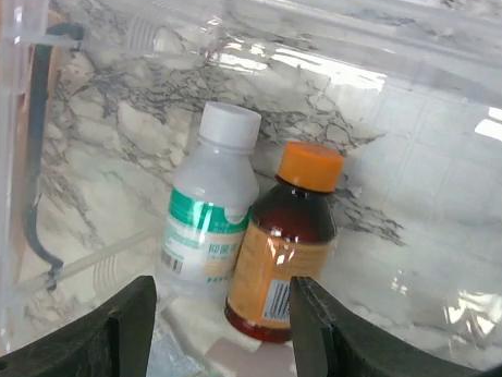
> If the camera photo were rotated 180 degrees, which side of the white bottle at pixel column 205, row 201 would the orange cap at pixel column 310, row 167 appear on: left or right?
left
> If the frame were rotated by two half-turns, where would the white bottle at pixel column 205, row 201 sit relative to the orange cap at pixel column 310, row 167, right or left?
left
